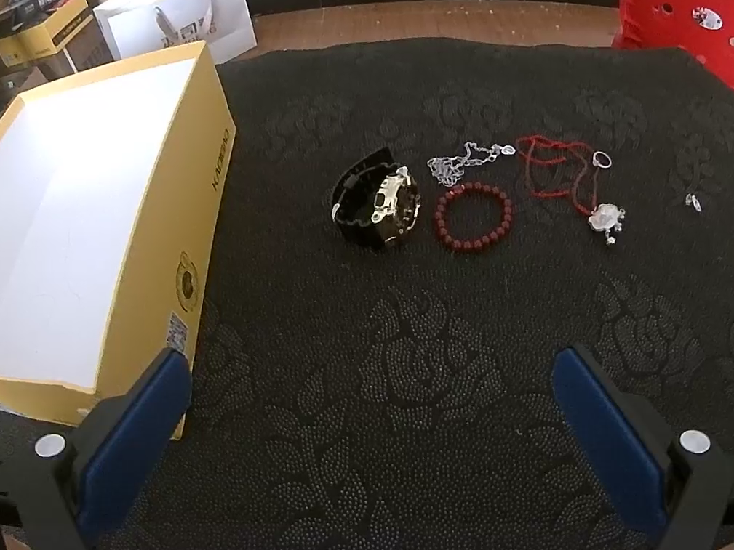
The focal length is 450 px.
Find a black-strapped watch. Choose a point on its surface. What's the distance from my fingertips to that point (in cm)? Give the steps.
Where the fingertips would meet: at (367, 339), depth ≈ 13.1 cm
Black-strapped watch: at (376, 195), depth ≈ 31.6 cm
Forward = object depth - fingertip depth = 31.6 - 13.1 = 18.5 cm
Right of the fingertips ≈ 0.6 cm
Down from the fingertips ≈ -5.5 cm
Straight-line distance = sqrt(forward^2 + right^2 + down^2) = sqrt(18.5^2 + 0.6^2 + (-5.5)^2) = 19.3 cm
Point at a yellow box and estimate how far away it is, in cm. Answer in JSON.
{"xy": [65, 264], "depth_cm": 34.7}
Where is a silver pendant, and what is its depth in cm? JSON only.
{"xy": [607, 218], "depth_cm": 32.8}
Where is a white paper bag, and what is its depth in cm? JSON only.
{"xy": [194, 1], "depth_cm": 111.7}
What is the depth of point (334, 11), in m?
1.54
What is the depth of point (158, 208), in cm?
25.6
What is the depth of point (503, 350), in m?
0.28
